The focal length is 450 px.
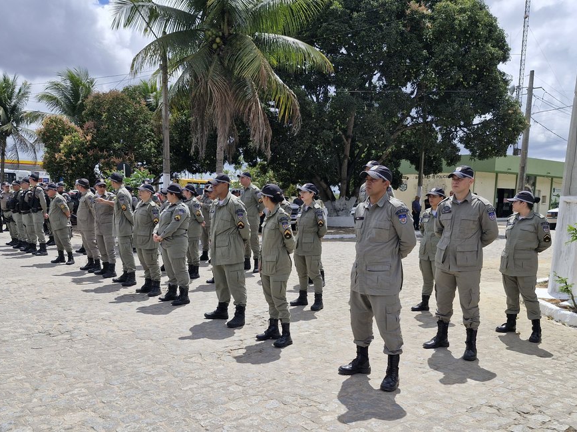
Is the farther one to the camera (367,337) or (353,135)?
(353,135)

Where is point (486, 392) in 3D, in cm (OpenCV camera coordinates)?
(171, 153, 388)

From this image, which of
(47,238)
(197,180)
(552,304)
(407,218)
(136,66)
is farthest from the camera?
(197,180)

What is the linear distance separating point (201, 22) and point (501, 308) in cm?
1187

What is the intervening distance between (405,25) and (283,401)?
18.6m

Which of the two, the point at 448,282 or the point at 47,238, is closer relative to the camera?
the point at 448,282

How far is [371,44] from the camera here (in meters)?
18.0

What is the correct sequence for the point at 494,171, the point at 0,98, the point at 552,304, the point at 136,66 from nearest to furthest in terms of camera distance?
1. the point at 552,304
2. the point at 136,66
3. the point at 0,98
4. the point at 494,171

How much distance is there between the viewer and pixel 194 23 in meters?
13.9

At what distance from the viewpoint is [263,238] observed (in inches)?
203

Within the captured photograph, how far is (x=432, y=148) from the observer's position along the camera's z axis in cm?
2046

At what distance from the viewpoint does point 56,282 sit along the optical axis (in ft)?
27.1

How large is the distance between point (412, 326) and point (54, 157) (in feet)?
61.1

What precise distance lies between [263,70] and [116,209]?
21.4 ft

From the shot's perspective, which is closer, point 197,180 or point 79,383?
point 79,383

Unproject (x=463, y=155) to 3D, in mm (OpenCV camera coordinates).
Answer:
(12713, -4374, 32581)

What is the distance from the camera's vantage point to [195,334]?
17.6 ft

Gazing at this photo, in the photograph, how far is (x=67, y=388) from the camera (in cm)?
385

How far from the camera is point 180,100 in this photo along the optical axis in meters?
14.9

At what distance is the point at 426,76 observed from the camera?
724 inches

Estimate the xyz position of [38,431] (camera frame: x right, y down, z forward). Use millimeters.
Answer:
(-1771, 1527, 3169)

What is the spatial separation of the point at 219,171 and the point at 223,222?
9.60 metres

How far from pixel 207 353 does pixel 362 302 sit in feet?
5.86
